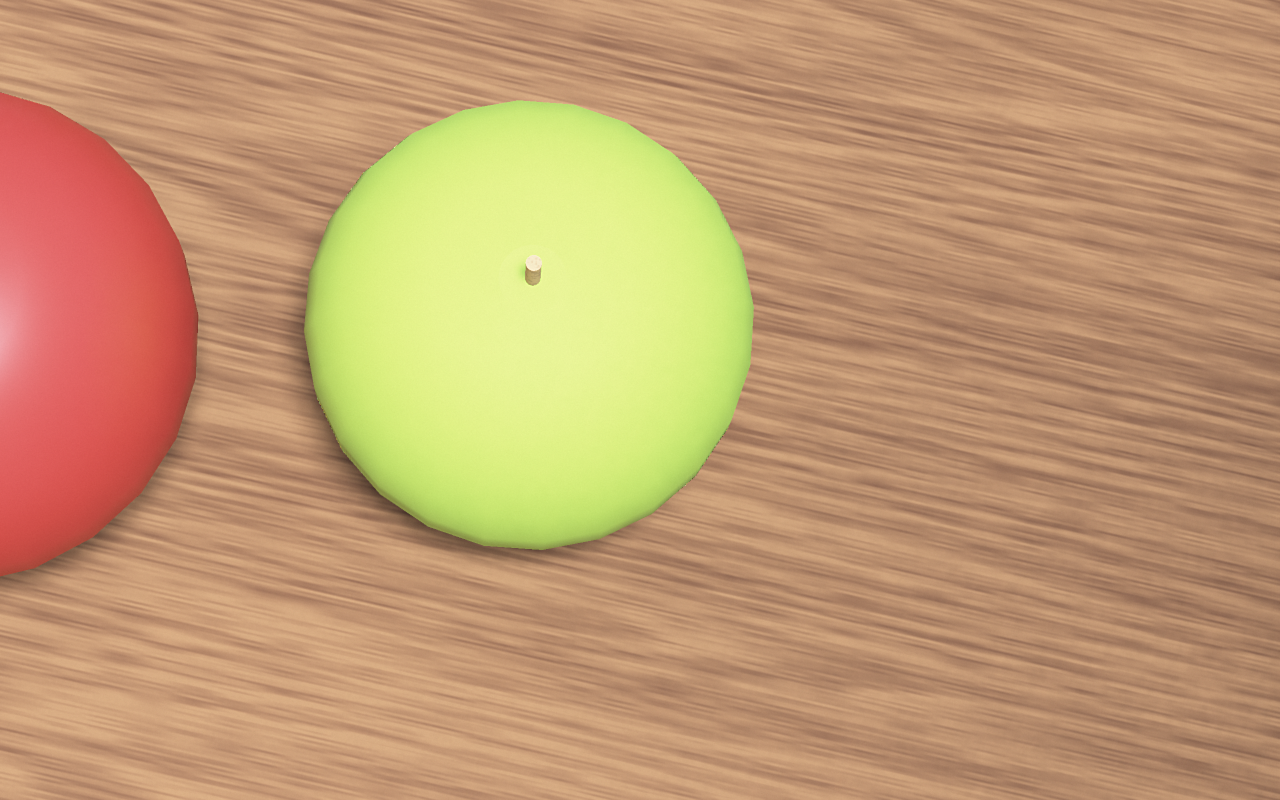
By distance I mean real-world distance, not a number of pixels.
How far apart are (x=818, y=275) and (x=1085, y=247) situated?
1.93 inches

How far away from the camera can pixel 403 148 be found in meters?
0.512

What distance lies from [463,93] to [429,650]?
101 mm

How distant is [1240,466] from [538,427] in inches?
5.58

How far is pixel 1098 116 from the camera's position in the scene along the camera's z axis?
57.2 cm

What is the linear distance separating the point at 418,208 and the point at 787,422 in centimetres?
9.3

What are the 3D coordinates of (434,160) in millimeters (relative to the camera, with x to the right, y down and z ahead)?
(-33, -38, 502)

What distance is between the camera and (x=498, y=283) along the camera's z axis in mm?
490

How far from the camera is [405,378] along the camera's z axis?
49.4 centimetres

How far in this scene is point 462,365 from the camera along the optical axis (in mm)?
490

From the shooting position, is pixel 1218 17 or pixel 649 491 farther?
pixel 1218 17

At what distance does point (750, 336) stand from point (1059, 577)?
0.259 feet

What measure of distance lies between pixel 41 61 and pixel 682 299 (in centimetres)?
14.0

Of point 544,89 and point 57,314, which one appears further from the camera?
point 544,89

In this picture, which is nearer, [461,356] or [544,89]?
[461,356]

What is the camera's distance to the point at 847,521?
55.5cm

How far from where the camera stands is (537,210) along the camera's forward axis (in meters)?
0.494

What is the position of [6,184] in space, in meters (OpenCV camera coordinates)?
(-0.099, -0.034, 0.487)

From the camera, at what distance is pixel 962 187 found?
1.864 feet

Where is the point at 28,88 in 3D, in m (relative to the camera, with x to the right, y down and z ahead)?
(-0.110, -0.056, 0.563)

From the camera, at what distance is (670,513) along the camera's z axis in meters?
0.554
